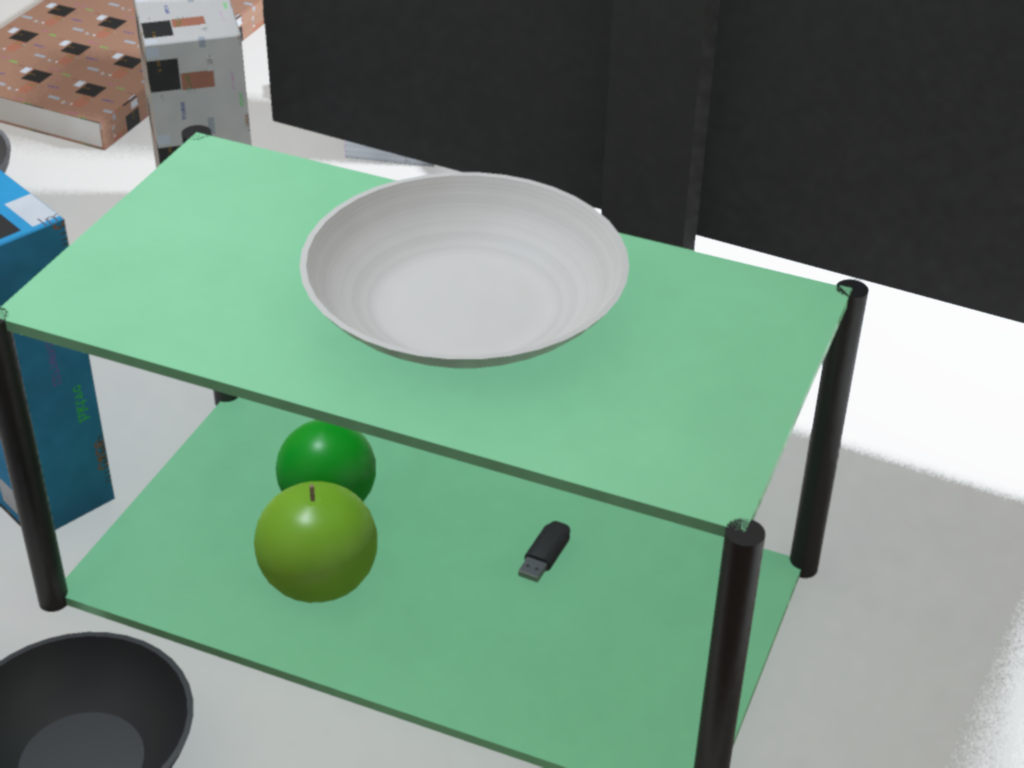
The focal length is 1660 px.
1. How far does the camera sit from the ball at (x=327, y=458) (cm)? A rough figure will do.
The distance between the lens and the ball at (x=327, y=458) is 92 cm.
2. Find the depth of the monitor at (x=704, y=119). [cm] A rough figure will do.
The camera is separated from the monitor at (x=704, y=119) by 98 cm.
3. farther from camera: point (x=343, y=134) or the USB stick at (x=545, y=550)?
Between point (x=343, y=134) and the USB stick at (x=545, y=550), the greater distance from the camera belongs to point (x=343, y=134).
